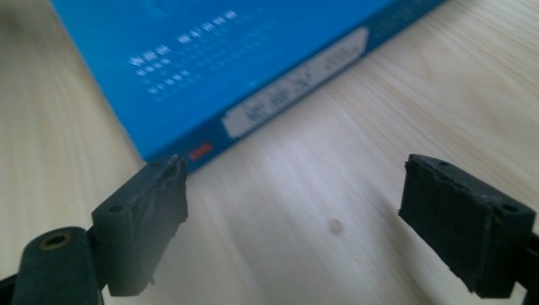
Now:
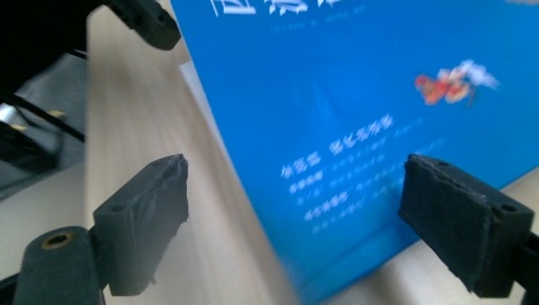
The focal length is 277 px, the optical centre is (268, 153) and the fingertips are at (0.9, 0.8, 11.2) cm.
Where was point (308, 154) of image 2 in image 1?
[155, 47]
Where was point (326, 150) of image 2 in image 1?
[174, 42]
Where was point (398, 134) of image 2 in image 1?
[242, 23]
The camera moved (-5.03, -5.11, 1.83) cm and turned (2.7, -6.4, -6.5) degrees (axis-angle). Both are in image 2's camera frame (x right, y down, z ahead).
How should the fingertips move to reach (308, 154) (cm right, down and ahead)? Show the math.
Match in image 1: (155, 47)
Lens distortion: small
Corrected for the turn = (155, 47) rotated by (-2.7, 6.4, 6.5) degrees = (202, 55)
Disparity in x = 202 - 308 = -106 px
Pixels from centre = 202 - 268 = -66 px
Depth = (focal length * move right - pixels from centre * move ahead) / disparity = (277 * (-5.03) - (-66) * 1.83) / (-106) = (-1393.31 - (-120.78)) / (-106) = -1272.53 / (-106) = 12.0 cm
Right of the camera = (x - centre x) * depth / focal length = (308 - 268) * 12.0 / 277 = 1.7 cm
Down from the camera = (y - centre y) * depth / focal length = (154 - 153) * 12.0 / 277 = 0.0 cm
Offset = (right, down, depth) - fingertips = (1.7, 0.0, 12.0) - (0.9, 0.8, 11.2) = (0.8, -0.8, 0.8) cm
Between the fingers? maybe
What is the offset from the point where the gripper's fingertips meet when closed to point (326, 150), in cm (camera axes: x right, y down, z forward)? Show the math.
Match in image 1: (174, 42)
Lens distortion: small
Corrected for the turn = (174, 42) rotated by (-2.7, 6.4, 6.5) degrees = (220, 52)
Disparity in x = 220 - 326 = -106 px
Pixels from centre = 220 - 268 = -48 px
Depth = (focal length * move right - pixels from centre * move ahead) / disparity = (277 * (-5.03) - (-48) * 1.83) / (-106) = (-1393.31 - (-87.84)) / (-106) = -1305.47 / (-106) = 12.3 cm
Right of the camera = (x - centre x) * depth / focal length = (326 - 268) * 12.3 / 277 = 2.6 cm
Down from the camera = (y - centre y) * depth / focal length = (150 - 153) * 12.3 / 277 = -0.1 cm
Offset = (right, down, depth) - fingertips = (2.6, -0.1, 12.3) - (0.9, 0.8, 11.2) = (1.7, -0.9, 1.1) cm
Between the fingers? maybe
